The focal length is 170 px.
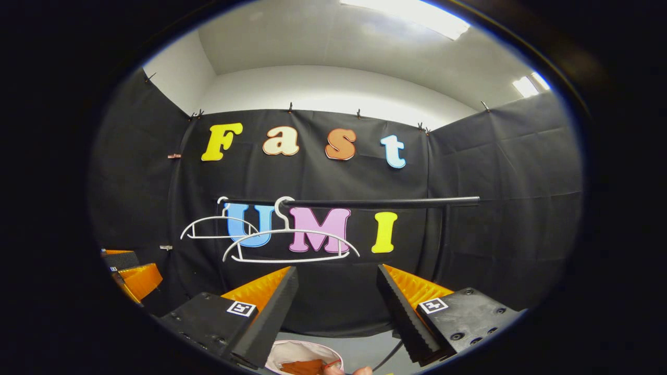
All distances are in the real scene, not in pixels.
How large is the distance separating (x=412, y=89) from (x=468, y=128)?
1424mm

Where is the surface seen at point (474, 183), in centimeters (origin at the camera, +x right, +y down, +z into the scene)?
(95.7, -6.7, 84.9)

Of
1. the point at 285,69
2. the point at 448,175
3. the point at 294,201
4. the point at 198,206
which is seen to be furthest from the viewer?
the point at 285,69

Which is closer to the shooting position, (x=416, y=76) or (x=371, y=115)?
(x=371, y=115)

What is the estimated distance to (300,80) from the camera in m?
1.42

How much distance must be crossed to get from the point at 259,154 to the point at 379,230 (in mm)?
951

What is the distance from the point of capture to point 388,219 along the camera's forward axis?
1062 millimetres

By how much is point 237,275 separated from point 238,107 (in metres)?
1.48

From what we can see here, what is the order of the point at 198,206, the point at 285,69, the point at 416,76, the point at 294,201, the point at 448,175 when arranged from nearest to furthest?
the point at 294,201 → the point at 198,206 → the point at 448,175 → the point at 285,69 → the point at 416,76

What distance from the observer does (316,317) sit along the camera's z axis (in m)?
0.84

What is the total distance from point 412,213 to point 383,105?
4.393ft

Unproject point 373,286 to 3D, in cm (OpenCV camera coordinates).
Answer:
(26.9, 74.3, 96.3)

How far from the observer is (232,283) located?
833 mm

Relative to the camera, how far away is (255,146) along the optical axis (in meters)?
0.97

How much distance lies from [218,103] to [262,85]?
1.660ft

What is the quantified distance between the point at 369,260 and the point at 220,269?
1.00 m

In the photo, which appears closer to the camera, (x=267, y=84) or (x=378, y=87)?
(x=267, y=84)

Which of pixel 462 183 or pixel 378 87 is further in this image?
pixel 378 87

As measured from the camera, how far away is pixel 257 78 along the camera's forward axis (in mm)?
1248

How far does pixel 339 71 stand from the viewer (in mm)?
1578

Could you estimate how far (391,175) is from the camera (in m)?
1.13

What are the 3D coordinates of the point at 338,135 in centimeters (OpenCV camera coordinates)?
(2.9, -44.7, 111.0)

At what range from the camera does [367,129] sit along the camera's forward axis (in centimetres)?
117.4
